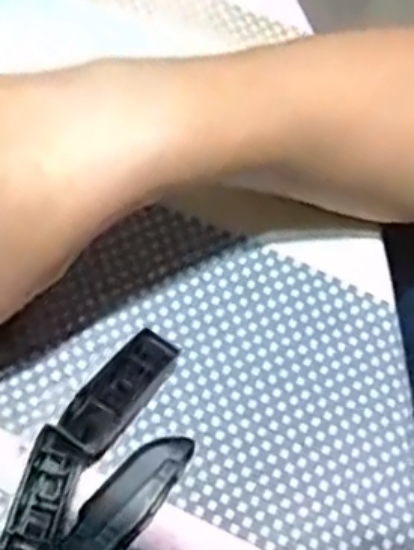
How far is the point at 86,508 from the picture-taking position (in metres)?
0.298

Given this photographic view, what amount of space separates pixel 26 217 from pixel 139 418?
102mm

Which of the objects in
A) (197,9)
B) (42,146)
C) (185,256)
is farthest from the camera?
(197,9)

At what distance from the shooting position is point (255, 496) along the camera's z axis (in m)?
0.306

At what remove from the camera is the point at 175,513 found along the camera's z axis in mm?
303

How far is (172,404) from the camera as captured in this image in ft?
1.046

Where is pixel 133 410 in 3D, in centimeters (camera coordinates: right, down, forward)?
(-2.7, 4.9, 31.7)

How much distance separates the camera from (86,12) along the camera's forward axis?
0.407m

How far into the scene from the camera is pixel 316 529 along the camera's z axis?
0.989ft

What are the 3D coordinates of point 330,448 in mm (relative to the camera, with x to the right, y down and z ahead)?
(44, 62, 314)

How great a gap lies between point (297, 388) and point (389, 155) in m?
0.093

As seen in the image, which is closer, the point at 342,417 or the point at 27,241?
the point at 27,241

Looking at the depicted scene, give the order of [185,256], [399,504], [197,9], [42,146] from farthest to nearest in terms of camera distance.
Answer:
[197,9], [185,256], [399,504], [42,146]

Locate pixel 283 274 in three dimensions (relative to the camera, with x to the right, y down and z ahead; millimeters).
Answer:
(30, 0, 341)

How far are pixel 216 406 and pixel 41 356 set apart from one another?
0.221 feet

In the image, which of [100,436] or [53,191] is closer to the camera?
[53,191]

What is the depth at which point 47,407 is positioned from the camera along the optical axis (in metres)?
0.317

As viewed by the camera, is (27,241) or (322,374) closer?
(27,241)

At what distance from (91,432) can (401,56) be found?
0.603 ft

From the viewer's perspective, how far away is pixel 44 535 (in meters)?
0.292

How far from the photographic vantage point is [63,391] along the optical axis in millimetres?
320

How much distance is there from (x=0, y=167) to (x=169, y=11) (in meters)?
0.190

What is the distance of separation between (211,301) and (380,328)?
0.065m
